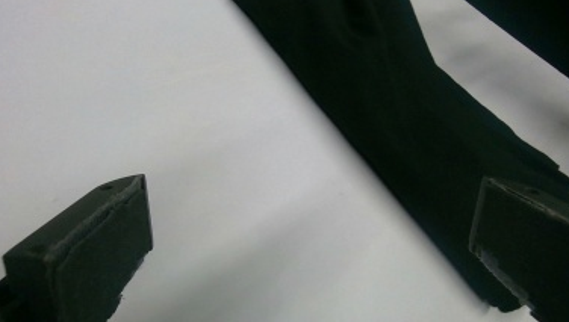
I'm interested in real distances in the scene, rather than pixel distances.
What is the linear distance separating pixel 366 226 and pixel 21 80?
0.744 ft

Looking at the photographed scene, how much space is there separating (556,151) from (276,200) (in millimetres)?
324

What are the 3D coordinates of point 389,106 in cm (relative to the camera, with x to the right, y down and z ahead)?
(8.3, -4.3, 26.1)

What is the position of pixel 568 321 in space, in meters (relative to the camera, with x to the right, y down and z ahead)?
(0.057, 0.032, 0.066)

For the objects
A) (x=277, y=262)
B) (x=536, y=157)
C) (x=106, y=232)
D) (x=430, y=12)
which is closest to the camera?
(x=106, y=232)

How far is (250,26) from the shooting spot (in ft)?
0.95

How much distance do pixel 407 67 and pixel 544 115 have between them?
0.650 feet

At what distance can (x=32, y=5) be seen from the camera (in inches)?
8.80

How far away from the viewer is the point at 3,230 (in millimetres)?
145

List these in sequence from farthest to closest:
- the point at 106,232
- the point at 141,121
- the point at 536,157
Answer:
the point at 536,157
the point at 141,121
the point at 106,232

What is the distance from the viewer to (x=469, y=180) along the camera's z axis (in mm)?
262

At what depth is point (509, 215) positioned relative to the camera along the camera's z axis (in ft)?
0.26

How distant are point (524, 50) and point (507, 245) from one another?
0.52 metres

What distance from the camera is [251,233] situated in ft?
0.60

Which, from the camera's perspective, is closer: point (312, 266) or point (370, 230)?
point (312, 266)

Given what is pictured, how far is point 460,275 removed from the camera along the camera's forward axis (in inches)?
8.43

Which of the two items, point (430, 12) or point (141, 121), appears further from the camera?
point (430, 12)

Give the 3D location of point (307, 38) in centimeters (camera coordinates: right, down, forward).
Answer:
(1.9, -10.2, 27.3)

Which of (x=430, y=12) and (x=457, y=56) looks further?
(x=430, y=12)

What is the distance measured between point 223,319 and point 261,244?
4.3 centimetres

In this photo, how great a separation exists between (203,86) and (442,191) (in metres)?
0.19

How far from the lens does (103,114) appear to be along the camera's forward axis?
0.638 feet

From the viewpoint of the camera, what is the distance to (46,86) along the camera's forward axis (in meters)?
0.19
